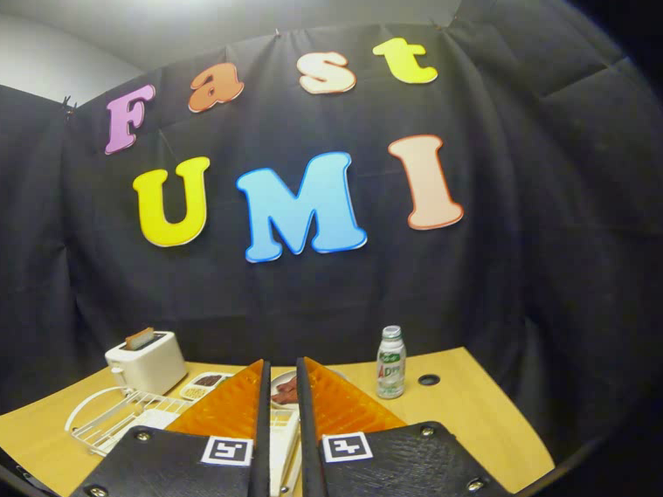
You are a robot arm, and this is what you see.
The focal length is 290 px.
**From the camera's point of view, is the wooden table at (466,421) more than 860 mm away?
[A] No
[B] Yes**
[A] No

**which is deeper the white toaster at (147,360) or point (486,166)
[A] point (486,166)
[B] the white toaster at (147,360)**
[A] point (486,166)

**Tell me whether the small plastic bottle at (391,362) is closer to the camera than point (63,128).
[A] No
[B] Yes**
[B] Yes

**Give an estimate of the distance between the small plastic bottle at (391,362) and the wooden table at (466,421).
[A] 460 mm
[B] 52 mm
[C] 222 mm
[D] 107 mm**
[C] 222 mm

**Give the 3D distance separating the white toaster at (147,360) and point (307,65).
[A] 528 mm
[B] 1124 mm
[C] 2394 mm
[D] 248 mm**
[B] 1124 mm

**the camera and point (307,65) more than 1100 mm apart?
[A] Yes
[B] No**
[B] No

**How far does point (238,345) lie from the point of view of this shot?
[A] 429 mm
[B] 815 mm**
[B] 815 mm

